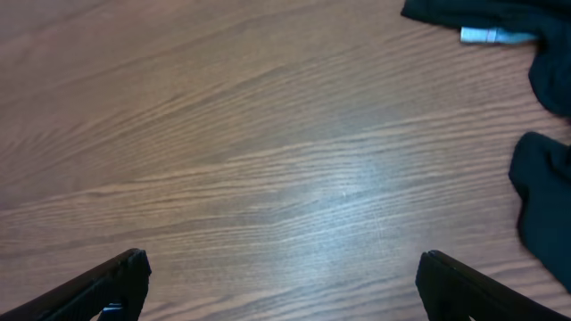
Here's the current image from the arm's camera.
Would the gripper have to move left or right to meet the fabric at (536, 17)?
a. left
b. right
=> b
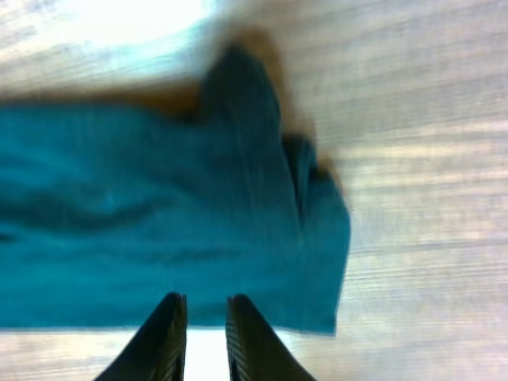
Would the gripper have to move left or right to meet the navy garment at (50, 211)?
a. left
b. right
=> a
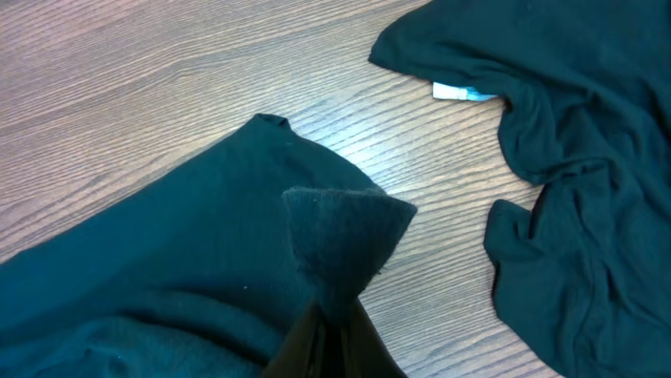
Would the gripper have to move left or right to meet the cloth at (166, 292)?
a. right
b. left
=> b
